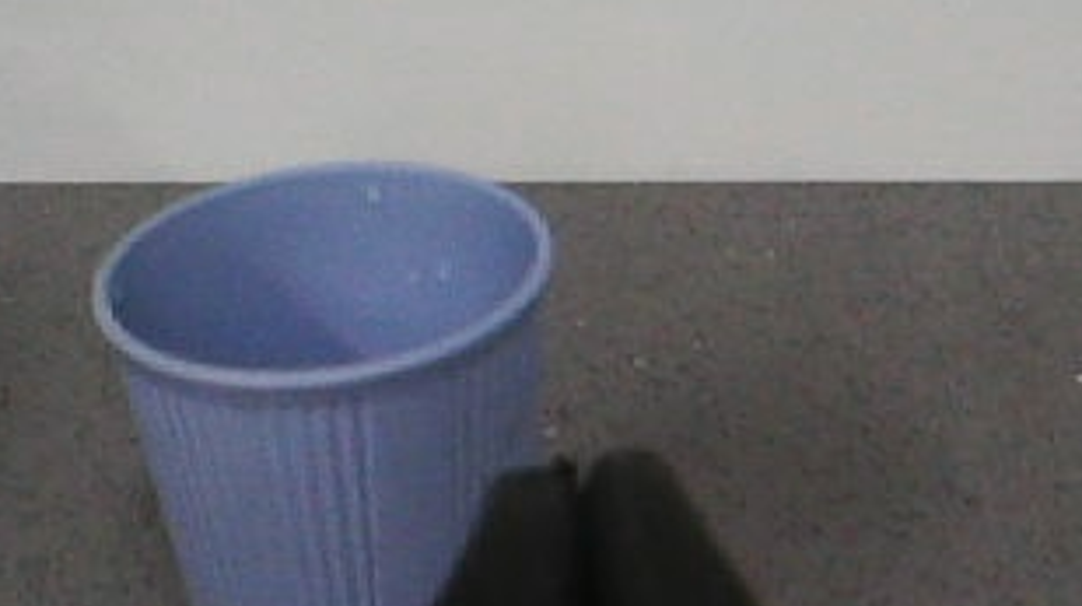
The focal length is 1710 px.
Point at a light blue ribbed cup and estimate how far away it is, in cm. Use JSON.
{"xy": [323, 331], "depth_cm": 35.3}
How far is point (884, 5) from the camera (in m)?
0.54
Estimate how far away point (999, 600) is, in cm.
38.0
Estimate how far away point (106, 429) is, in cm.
45.5
